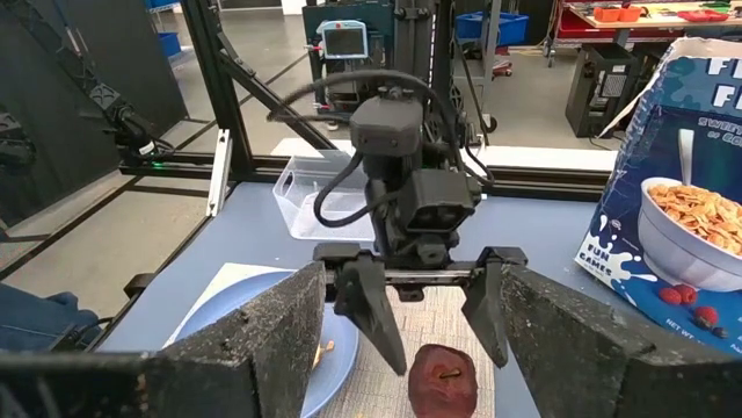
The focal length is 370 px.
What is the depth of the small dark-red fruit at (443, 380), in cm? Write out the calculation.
Actual span ≈ 5.4 cm
Edge pixels: (408, 380), (475, 380)
Span in pixels = 475 - 408 = 67 px
Distance from the camera = focal length · actual span / span in pixels = 370 · 5.4 / 67 = 29.8 cm
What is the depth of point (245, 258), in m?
0.532
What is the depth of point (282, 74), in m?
3.550
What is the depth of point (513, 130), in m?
2.678
